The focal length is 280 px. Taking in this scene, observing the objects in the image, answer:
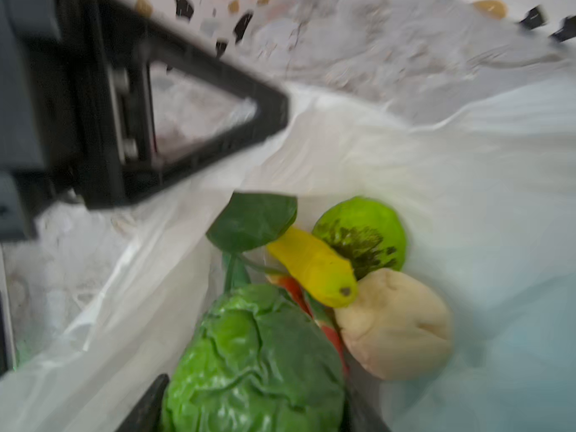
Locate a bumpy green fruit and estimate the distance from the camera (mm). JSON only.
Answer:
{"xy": [247, 383], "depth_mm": 69}

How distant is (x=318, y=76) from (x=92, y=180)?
385 mm

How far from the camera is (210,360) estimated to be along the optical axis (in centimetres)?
7.1

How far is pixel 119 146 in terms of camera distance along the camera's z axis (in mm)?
92

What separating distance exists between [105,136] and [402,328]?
0.181m

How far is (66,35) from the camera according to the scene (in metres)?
0.067

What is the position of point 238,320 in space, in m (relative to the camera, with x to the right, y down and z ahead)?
(-0.015, 0.028, 0.079)

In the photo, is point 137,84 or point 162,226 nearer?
point 137,84

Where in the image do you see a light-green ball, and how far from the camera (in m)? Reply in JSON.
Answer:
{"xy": [361, 235], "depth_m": 0.227}

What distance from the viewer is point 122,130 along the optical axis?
0.094 meters

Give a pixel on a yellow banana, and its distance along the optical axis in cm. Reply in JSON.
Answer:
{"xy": [312, 267], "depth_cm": 18.8}

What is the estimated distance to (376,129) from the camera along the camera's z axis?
0.465 ft

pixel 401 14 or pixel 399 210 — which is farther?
pixel 401 14

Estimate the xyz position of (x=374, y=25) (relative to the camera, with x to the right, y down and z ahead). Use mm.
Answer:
(124, -266, 451)

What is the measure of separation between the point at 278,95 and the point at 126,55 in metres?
0.061

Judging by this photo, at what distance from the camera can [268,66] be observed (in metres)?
0.443

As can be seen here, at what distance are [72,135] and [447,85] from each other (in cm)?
41.4

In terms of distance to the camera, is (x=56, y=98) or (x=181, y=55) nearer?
(x=56, y=98)

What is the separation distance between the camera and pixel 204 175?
129 mm

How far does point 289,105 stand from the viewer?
0.131 metres
